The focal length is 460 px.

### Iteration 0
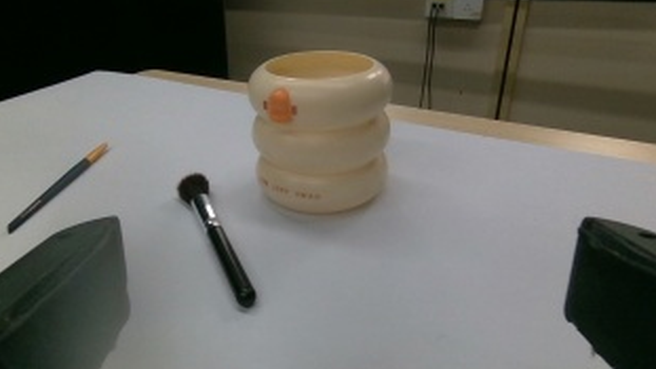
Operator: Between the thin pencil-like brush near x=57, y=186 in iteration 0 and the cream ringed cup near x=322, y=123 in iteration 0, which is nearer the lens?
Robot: The cream ringed cup.

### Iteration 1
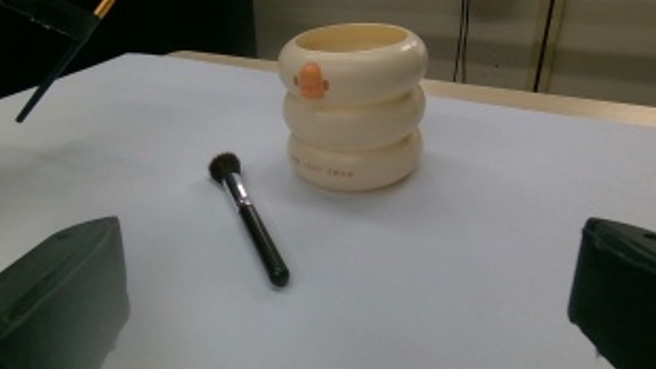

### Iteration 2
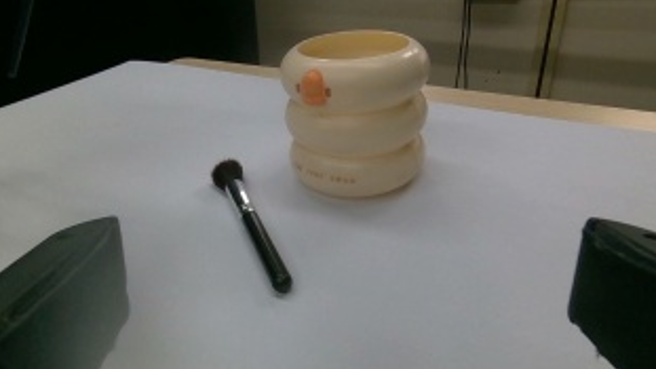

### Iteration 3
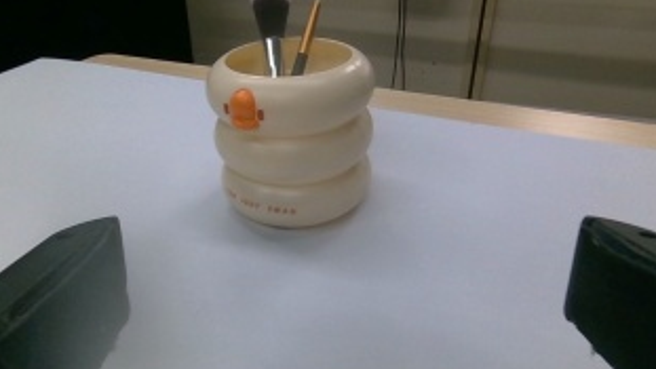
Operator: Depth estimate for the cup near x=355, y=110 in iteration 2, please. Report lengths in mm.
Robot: 290 millimetres.
